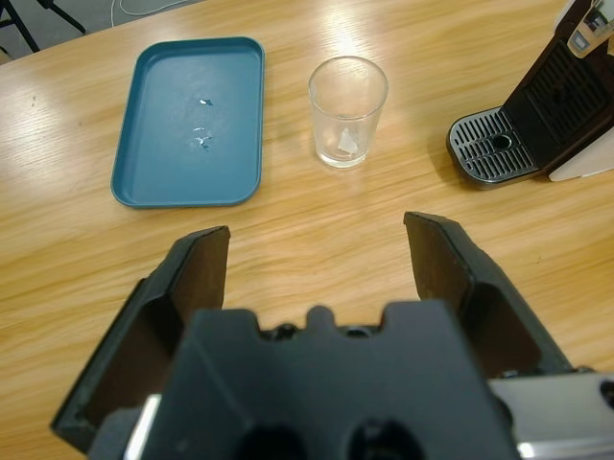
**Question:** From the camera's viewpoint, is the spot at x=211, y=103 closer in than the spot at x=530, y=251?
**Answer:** no

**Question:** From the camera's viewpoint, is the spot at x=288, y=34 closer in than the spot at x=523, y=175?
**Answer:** no

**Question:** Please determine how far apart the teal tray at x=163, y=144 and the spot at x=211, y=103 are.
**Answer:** 3.1 inches

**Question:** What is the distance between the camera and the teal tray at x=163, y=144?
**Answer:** 13.5 inches

